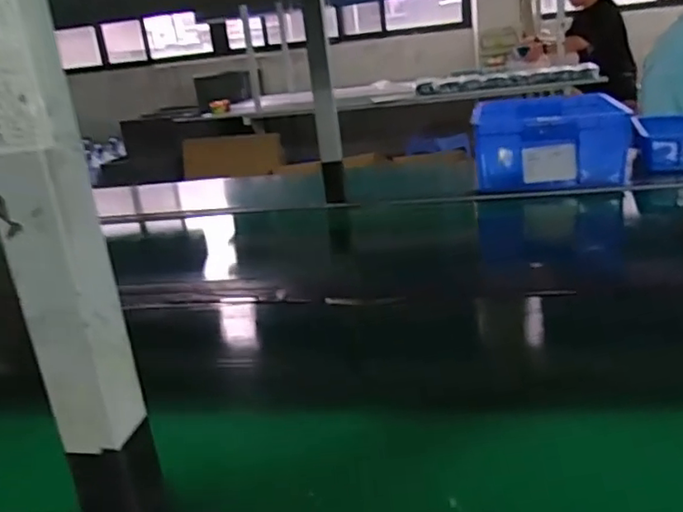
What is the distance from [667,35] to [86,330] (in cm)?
215.3

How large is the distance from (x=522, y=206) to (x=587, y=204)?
0.133m

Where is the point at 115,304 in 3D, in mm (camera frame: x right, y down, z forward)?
(-147, 31, 395)

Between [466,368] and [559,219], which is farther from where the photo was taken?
[466,368]

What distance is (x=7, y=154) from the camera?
33.2 centimetres

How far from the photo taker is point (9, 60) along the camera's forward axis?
316mm

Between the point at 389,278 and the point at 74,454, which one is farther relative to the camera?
the point at 389,278

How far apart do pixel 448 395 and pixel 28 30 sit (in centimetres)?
141.4

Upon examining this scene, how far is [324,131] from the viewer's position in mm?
1253

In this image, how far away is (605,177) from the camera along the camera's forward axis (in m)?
1.245

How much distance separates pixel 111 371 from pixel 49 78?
181mm

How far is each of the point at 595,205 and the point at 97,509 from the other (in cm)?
113.5

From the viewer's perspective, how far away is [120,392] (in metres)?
0.399

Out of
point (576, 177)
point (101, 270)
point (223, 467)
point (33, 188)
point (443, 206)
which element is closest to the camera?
point (33, 188)

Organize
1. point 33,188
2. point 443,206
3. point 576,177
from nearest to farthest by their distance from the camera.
1. point 33,188
2. point 576,177
3. point 443,206

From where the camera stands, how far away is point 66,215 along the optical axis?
1.146 feet

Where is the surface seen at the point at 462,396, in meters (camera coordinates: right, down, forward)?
(0.310, 0.359, 1.551)

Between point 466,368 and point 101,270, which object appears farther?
point 466,368

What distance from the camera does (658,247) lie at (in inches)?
72.35

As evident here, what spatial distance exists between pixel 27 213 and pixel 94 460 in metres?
0.173

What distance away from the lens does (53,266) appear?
353mm

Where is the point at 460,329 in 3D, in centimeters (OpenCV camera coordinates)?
(29.7, 18.4, 151.4)

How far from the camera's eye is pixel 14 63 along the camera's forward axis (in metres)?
0.317
